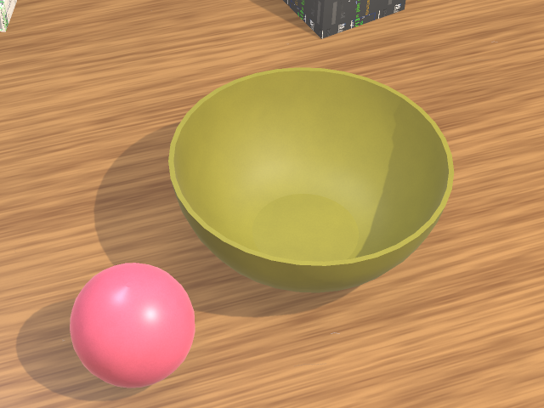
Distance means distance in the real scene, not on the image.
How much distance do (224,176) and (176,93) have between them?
110mm

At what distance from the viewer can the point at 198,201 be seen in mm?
675

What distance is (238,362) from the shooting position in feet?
2.07

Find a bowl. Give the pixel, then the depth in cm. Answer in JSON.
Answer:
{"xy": [310, 177], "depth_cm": 72.4}

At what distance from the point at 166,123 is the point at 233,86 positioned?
89 millimetres

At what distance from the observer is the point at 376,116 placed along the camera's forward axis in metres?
0.71

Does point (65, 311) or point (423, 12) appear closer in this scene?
point (65, 311)

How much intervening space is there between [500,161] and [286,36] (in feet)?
0.63

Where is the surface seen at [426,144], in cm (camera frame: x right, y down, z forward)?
(9.3, -3.6, 68.1)

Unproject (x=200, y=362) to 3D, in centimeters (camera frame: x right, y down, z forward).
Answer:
(-4.0, 8.9, 62.9)

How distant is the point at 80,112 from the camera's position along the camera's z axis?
0.77m

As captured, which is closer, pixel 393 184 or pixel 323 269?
pixel 323 269

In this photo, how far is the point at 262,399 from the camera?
613 mm

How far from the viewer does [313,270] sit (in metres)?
0.60

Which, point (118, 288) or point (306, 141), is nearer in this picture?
point (118, 288)

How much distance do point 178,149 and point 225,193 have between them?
0.05 meters

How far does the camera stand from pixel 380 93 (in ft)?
2.29

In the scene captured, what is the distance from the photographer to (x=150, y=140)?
2.471 ft
